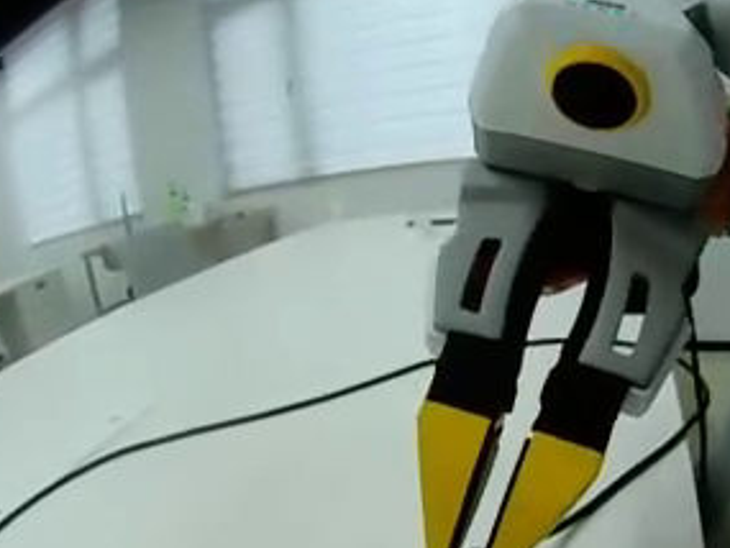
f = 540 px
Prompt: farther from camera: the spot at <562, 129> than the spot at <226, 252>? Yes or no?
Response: No

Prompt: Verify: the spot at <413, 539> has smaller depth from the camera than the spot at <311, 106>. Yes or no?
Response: Yes

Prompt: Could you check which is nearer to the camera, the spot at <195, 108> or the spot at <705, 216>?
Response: The spot at <705, 216>

